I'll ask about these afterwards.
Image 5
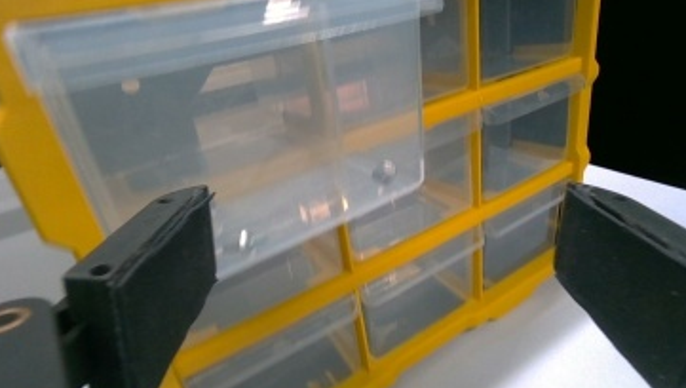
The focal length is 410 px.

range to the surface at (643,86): 35.6 in.
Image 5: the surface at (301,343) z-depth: 10.4 in.
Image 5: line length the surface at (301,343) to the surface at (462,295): 6.6 in.
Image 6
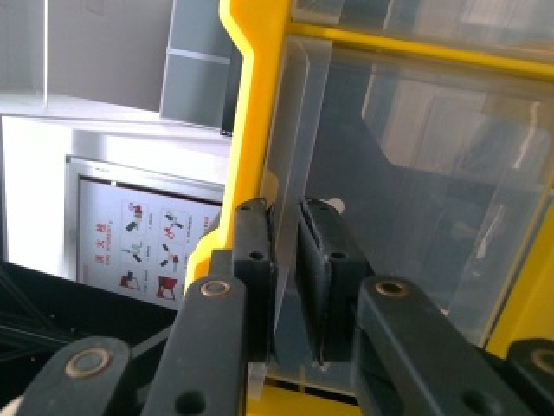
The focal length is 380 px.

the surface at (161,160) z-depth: 49.8 in.
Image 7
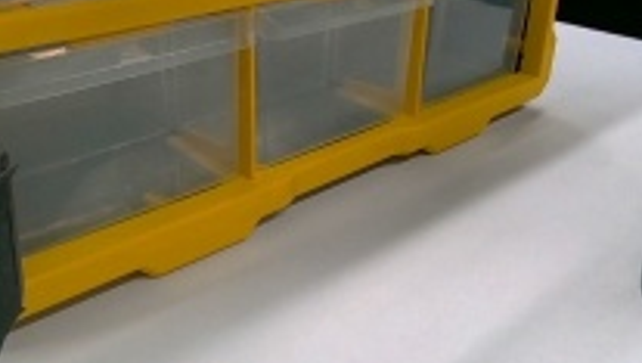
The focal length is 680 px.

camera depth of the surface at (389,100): 15.0 in.
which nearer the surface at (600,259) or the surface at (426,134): The surface at (600,259).
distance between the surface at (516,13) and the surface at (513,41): 0.8 in.
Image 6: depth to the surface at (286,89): 3.3 in.
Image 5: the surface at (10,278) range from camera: 47.5 in.
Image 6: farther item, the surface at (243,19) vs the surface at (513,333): The surface at (513,333).
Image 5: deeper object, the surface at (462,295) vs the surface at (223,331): The surface at (462,295).
